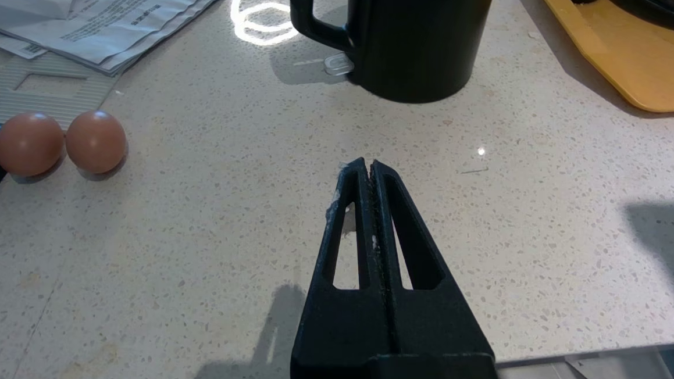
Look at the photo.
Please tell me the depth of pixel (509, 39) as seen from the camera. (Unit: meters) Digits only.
0.443
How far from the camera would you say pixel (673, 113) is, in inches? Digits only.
14.8
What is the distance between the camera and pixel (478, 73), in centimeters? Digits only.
41.1
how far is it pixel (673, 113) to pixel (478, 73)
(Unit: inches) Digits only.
7.6
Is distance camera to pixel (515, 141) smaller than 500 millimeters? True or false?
True
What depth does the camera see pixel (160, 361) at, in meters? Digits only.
0.249
